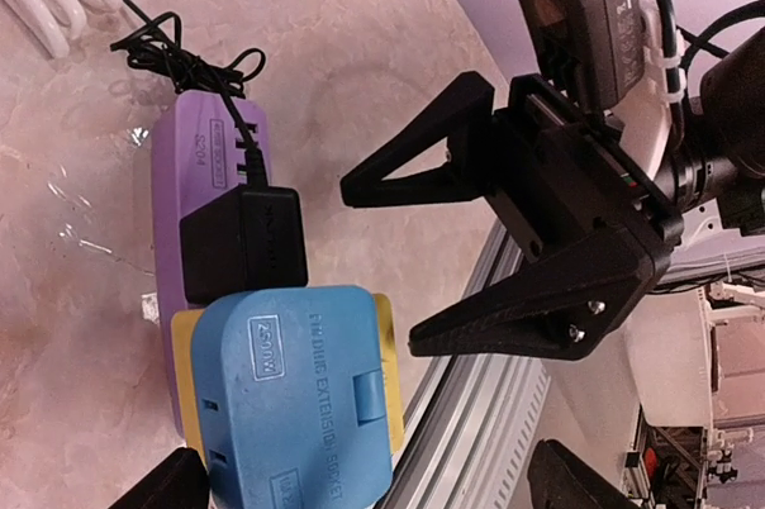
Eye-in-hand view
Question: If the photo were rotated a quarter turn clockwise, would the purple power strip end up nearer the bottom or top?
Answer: Top.

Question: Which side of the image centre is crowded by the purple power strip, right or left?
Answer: Left.

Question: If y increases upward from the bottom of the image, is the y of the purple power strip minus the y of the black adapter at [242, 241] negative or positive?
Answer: Positive.

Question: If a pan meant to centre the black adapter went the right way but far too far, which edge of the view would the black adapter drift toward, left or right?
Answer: Right.

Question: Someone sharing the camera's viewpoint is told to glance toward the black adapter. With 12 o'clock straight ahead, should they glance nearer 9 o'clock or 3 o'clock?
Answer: 9 o'clock.

